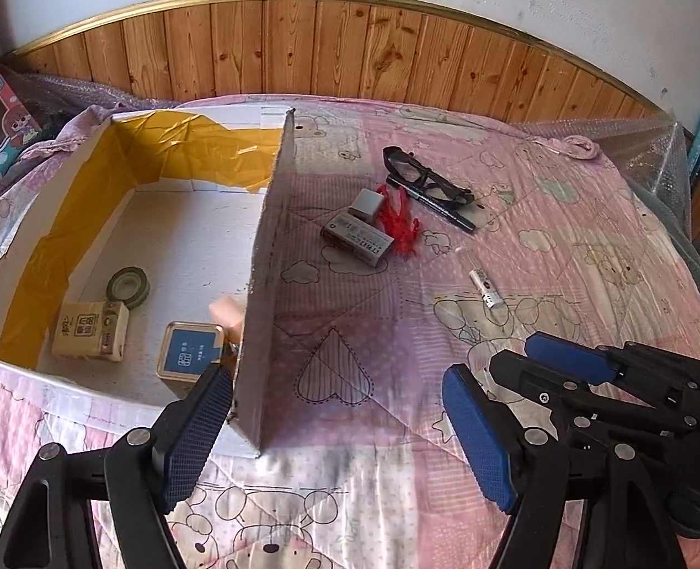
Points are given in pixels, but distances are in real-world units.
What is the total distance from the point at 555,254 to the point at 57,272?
1.961 ft

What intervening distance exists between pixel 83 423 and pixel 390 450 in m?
0.262

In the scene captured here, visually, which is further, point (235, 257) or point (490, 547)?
point (235, 257)

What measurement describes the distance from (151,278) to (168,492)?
301 millimetres

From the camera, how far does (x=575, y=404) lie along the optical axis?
110 mm

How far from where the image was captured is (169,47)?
442mm

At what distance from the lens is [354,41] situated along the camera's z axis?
48.6 centimetres

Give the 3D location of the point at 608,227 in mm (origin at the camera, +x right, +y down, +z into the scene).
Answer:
(475, -101, 482)

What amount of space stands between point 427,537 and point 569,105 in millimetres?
832

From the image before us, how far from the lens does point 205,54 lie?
47.0cm

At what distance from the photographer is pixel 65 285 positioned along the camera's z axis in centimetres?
25.4

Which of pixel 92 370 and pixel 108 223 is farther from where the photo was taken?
pixel 108 223

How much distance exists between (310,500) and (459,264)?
28.4cm

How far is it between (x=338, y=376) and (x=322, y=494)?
0.325ft

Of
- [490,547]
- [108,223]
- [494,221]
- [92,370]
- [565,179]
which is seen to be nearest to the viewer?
[490,547]

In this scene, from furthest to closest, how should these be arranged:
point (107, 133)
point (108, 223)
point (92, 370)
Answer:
1. point (108, 223)
2. point (107, 133)
3. point (92, 370)

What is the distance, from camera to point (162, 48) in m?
0.439

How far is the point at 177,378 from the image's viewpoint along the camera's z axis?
0.207m

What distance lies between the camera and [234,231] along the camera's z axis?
36.2 cm

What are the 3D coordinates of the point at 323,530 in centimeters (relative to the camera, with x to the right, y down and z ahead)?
(-1.7, 17.9, 19.9)

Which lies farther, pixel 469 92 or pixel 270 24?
pixel 469 92

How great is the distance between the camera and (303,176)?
0.435 meters

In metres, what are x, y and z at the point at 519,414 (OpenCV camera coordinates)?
(0.156, 0.119, 0.268)
